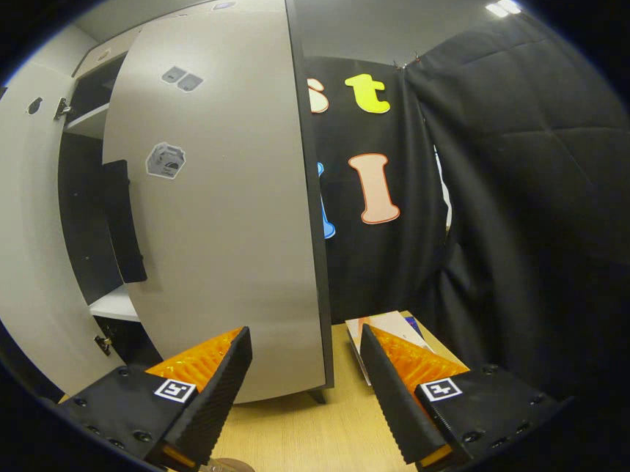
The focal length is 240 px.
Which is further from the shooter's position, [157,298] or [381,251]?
[381,251]

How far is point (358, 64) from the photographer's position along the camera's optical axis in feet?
3.004

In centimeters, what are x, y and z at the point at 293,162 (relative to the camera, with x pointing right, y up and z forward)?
(-2.5, 10.1, 26.8)

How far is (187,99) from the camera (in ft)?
0.678

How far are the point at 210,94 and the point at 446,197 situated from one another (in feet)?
3.370

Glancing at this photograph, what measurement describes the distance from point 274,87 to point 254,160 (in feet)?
0.386

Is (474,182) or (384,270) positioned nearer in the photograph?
(474,182)

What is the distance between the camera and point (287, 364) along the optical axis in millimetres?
329

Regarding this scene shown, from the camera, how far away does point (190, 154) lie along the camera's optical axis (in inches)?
8.90

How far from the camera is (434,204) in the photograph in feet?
3.072

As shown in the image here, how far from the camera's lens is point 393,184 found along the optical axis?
938 millimetres

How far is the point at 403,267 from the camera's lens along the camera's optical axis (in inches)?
37.76

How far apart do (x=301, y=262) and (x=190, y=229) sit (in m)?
0.146

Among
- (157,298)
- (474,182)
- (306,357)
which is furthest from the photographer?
(474,182)

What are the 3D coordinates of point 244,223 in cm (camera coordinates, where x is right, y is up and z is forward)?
(-8.3, 1.7, 26.5)

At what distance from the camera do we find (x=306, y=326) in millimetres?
322

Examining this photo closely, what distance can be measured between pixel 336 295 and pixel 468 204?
0.679 meters

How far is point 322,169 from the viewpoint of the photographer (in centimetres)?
86.7

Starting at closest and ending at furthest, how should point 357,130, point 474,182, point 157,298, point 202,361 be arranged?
point 202,361, point 157,298, point 474,182, point 357,130

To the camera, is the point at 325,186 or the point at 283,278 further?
the point at 325,186

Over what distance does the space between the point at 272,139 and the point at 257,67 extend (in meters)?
0.125

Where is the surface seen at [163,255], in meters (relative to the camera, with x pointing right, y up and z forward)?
(-0.181, -0.027, 0.237)

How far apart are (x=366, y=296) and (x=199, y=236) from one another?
2.758 ft
